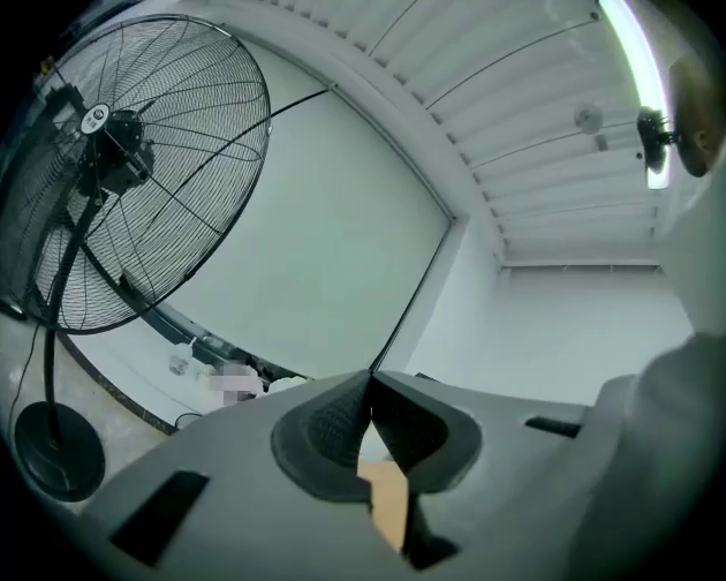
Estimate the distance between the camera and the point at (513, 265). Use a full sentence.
Looking through the camera, the point at (513, 265) is about 1740mm away.
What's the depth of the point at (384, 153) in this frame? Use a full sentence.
From where the picture was taken, the point at (384, 153) is about 1198mm away.
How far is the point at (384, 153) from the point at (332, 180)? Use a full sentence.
As the crow flies, the point at (384, 153) to the point at (332, 180) is 578mm.
